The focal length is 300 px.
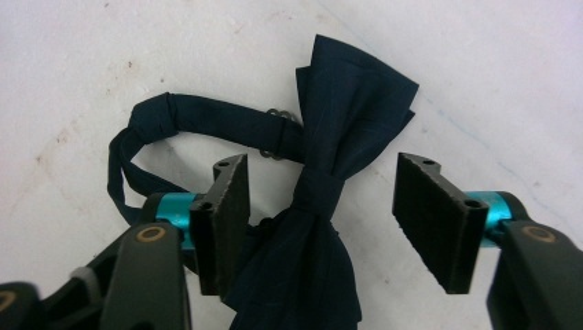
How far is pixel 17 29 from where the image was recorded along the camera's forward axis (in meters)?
0.16

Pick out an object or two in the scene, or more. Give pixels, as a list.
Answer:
- dark navy fabric bow tie (323, 200)

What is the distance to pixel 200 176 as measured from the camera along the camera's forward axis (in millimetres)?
144

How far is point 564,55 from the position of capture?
12.5 cm

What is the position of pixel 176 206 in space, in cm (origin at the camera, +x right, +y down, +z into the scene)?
(-2.9, 1.1, 7.5)

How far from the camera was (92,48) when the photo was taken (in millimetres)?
157

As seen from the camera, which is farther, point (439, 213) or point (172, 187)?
point (172, 187)

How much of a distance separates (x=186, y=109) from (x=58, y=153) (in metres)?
0.08

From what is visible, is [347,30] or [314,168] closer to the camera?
[314,168]

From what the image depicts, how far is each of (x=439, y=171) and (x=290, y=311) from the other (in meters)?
0.06

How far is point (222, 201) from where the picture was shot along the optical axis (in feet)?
0.23

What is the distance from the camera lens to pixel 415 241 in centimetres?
8.8

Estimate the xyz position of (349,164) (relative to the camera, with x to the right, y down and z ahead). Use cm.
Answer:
(1.9, 0.0, 9.9)

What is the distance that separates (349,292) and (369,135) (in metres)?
0.05

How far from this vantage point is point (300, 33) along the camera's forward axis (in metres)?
0.14

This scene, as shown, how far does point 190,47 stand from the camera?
148 millimetres

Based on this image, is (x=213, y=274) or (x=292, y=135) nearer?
(x=213, y=274)

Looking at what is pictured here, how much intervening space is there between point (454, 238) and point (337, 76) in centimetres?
5.8
